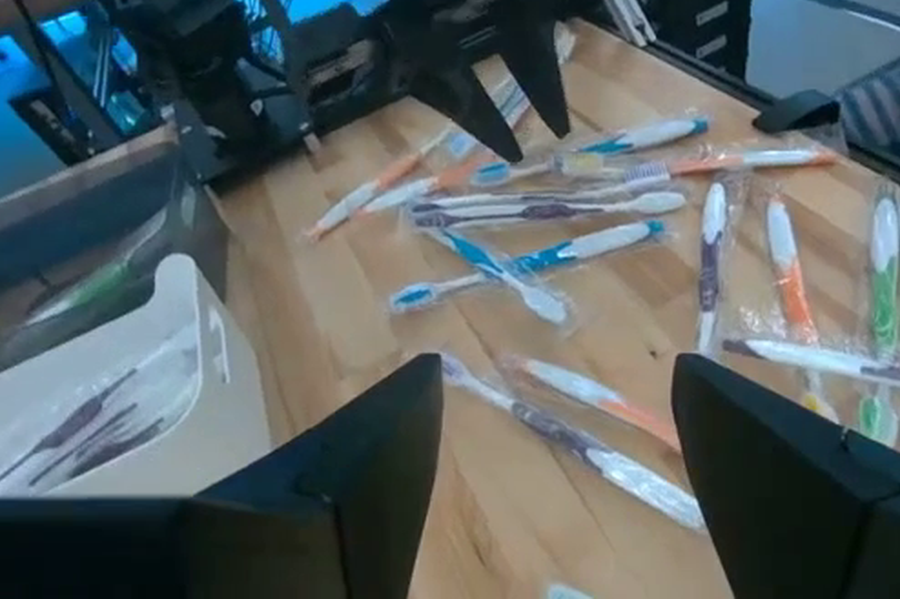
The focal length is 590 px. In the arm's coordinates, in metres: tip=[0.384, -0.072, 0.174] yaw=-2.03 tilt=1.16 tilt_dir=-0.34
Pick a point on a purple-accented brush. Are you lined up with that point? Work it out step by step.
Purple-accented brush: pixel (563, 436)
Going straight down, the gripper lands: below the image
Gap right in the image ≈ -0.034 m
Gap up in the image ≈ 0.093 m
Image right, in the arm's axes = (cos(yaw), sin(yaw)) = (cos(-2.03), sin(-2.03)) = (-0.443, -0.896)
Image up, in the arm's axes = (-sin(yaw), cos(yaw)) = (0.896, -0.443)
Move = gap right × image right + gap up × image up = -0.034 × (-0.443, -0.896) + 0.093 × (0.896, -0.443) = (0.098, -0.011) m
Target = tip + move = (0.384, -0.072) + (0.098, -0.011) = (0.482, -0.083) m
Distance to move = √(0.098² + (-0.011)²) = 0.099 m
Lined up (within 0.02 m)? 0.099 ≥ 0.02, so no
